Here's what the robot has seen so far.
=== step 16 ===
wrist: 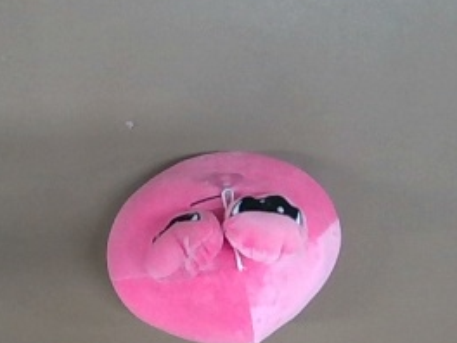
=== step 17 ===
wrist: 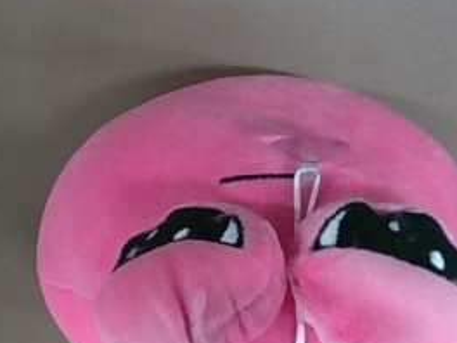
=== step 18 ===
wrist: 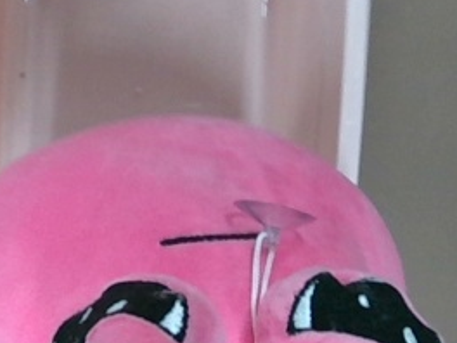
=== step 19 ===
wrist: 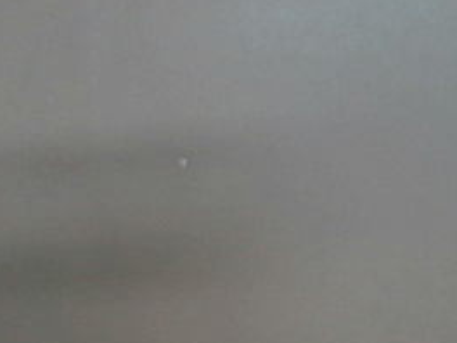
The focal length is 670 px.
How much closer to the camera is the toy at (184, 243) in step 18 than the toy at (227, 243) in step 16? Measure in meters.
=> 0.250 m
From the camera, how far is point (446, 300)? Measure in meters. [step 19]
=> 0.586 m
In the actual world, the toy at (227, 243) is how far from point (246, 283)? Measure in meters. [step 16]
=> 0.034 m
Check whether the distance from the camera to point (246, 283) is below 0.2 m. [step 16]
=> nope
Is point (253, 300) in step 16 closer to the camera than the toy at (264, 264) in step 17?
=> nope
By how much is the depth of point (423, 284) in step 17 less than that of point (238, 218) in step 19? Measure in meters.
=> 0.399 m
